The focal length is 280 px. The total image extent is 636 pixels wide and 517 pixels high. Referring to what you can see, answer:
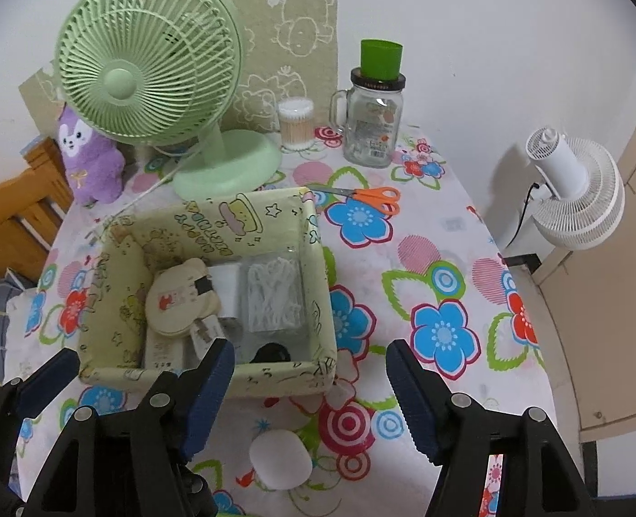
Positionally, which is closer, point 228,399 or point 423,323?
point 228,399

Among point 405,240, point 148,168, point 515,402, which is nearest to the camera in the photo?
point 515,402

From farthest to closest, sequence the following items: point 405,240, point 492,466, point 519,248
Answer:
1. point 519,248
2. point 405,240
3. point 492,466

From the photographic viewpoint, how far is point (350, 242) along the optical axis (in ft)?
1.048

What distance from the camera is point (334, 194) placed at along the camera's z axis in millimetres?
365

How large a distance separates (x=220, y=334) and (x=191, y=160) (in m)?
0.306

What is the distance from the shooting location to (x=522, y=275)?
1117 millimetres

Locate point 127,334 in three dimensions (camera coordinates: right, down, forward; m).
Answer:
(-0.176, 0.069, 0.209)

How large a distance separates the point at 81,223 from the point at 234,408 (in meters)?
0.422

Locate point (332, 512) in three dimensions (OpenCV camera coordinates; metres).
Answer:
(0.014, 0.213, 0.163)

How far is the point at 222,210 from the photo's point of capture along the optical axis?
23.4cm

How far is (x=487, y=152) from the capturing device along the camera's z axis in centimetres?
56.5

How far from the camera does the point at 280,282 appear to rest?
0.859 ft

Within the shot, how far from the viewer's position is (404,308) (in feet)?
0.893

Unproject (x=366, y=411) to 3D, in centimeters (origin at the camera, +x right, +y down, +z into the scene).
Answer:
(4.4, 13.3, 21.7)

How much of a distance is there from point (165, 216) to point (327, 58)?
357 mm

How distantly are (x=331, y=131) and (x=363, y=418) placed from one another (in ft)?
1.453

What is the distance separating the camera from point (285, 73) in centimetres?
38.4

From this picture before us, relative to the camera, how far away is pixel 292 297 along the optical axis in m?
0.253

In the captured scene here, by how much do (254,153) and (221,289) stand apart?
234 mm

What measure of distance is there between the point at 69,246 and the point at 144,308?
0.857 ft

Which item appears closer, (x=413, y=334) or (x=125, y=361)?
(x=125, y=361)
